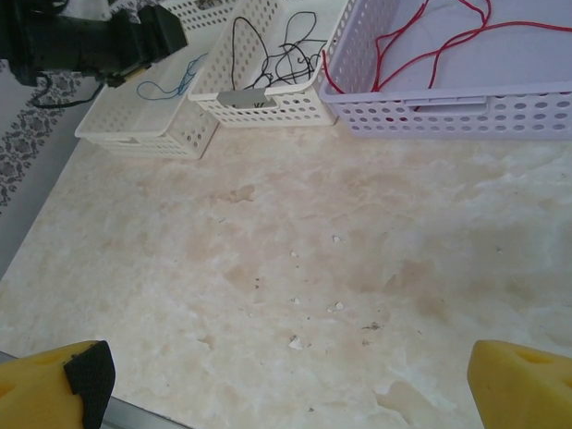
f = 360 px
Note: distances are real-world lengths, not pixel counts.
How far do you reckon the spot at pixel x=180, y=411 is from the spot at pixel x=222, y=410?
~2 inches
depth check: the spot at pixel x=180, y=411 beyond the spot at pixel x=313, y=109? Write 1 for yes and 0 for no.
0
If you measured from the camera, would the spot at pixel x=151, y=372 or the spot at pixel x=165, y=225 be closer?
The closer one is the spot at pixel x=151, y=372.
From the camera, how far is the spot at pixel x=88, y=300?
It's roughly 21 inches from the lens.
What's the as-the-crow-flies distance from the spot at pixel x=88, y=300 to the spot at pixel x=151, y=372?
It's about 7 inches.
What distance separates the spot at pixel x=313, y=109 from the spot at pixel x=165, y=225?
roughly 11 inches
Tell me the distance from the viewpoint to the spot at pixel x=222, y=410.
I'd estimate 14 inches.
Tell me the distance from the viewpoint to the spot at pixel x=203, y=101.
The camera is 20 inches from the spot at pixel x=203, y=101.
